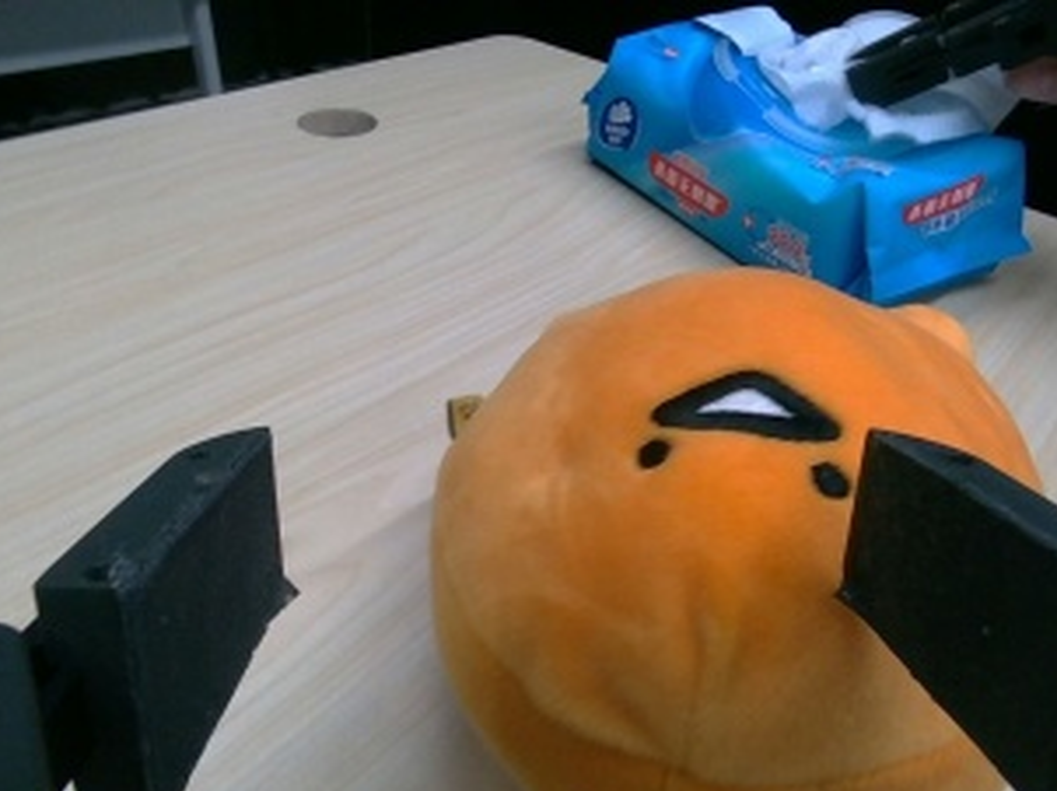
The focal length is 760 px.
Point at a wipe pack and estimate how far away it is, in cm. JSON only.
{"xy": [855, 194], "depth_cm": 31.3}
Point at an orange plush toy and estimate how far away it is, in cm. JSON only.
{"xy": [694, 708], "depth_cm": 11.3}
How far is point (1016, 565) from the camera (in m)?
0.07
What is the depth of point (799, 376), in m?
0.12
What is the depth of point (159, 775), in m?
0.07
